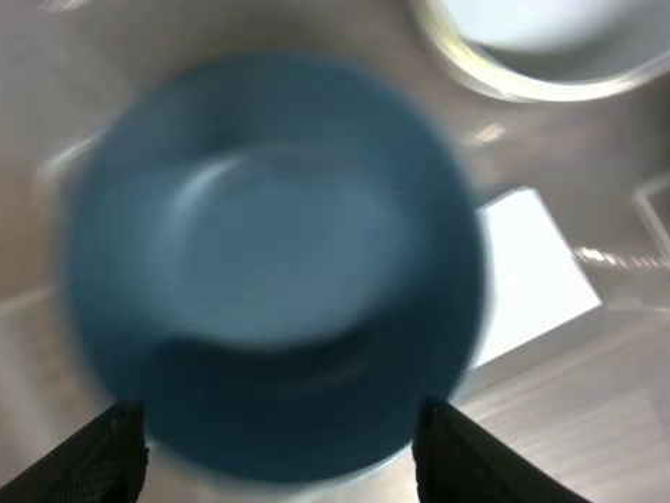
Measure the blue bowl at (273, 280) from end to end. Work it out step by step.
Actual span ≈ 16.5 cm
Edges: (272, 53), (272, 480)
Span in pixels = 480 − 53 = 427 px
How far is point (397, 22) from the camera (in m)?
0.248
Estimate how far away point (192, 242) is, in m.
0.229
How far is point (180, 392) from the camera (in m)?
0.205
